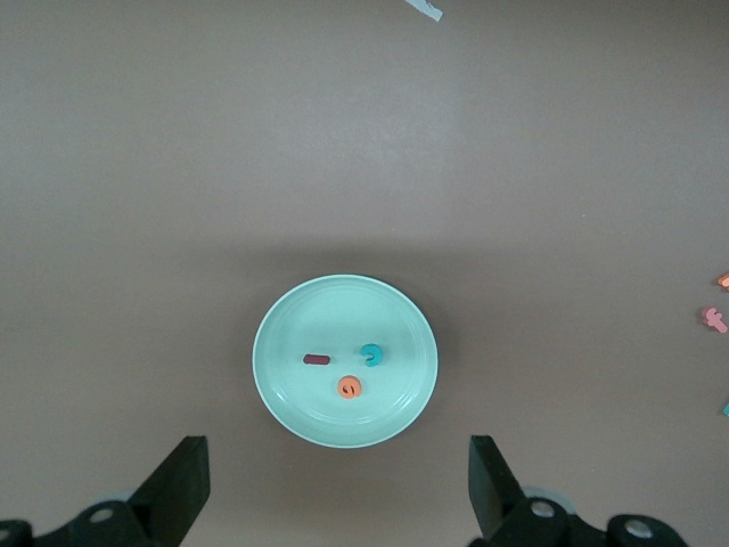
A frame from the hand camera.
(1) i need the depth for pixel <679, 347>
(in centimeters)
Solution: Roughly 49.1 centimeters.
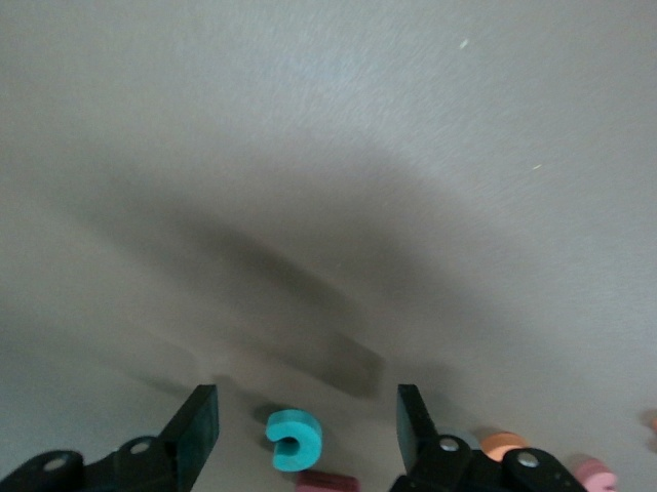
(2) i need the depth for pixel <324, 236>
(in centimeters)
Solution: Roughly 14.6 centimeters.
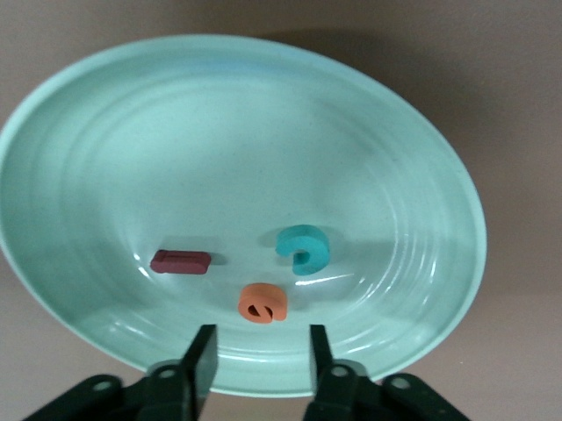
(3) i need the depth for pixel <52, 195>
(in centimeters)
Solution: Roughly 13.6 centimeters.
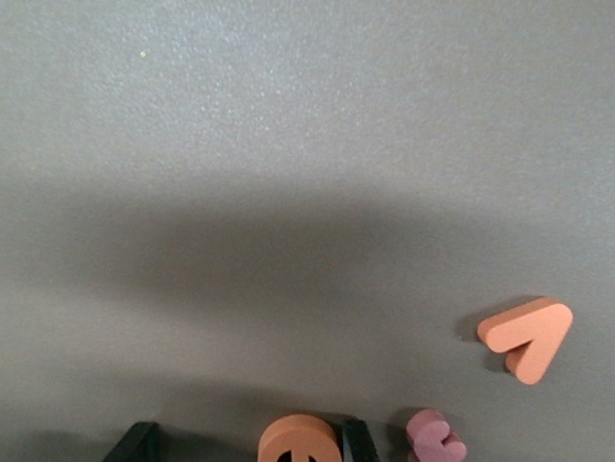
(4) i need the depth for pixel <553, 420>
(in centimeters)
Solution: Roughly 15.5 centimeters.
